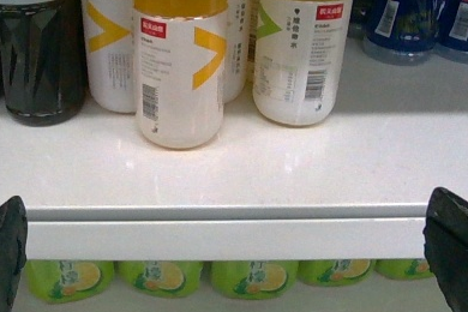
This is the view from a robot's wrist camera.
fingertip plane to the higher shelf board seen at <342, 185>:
0.175 m
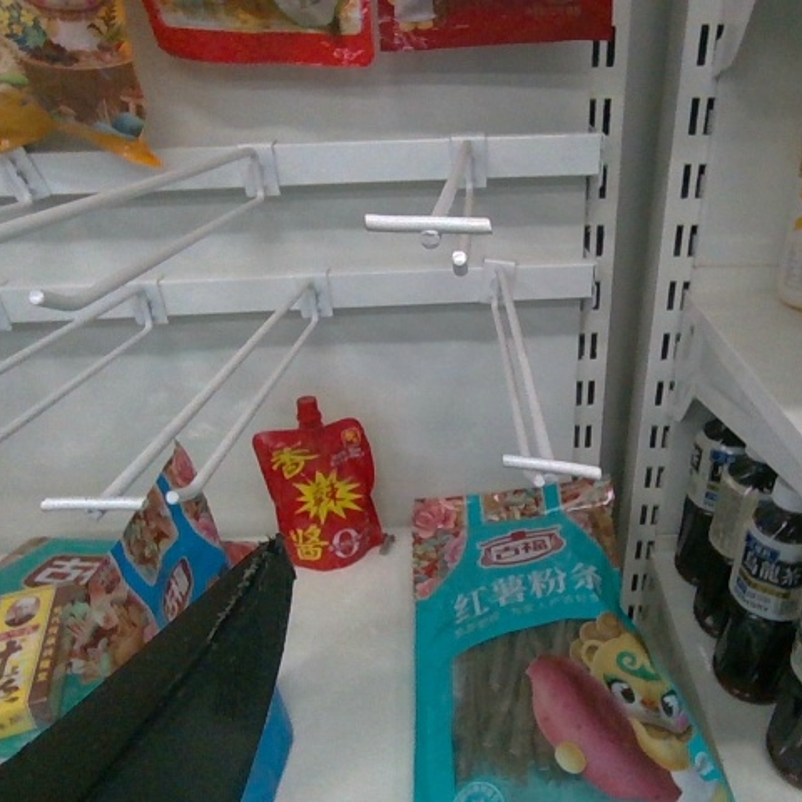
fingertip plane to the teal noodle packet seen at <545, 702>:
0.214 m
